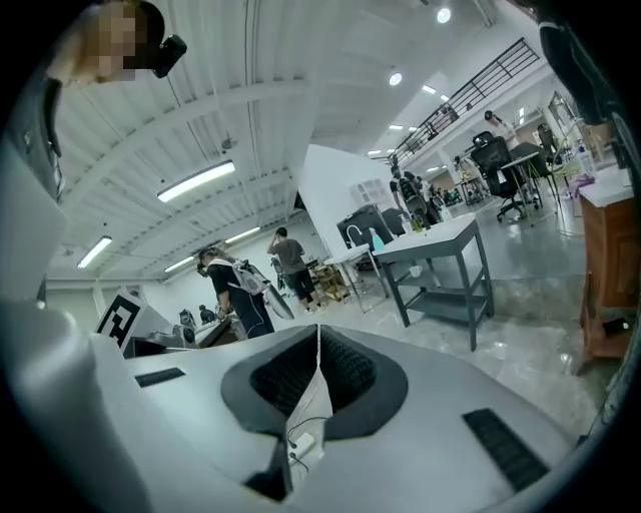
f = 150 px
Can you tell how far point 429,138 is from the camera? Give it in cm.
Around 441.4 cm.

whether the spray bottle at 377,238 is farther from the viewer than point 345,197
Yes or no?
No.

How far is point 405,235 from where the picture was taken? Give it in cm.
Around 122.2 cm.

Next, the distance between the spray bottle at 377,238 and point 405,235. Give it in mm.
Around 280 mm.

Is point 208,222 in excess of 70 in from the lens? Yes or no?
Yes.

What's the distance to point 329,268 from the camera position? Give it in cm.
Around 304.0 cm.

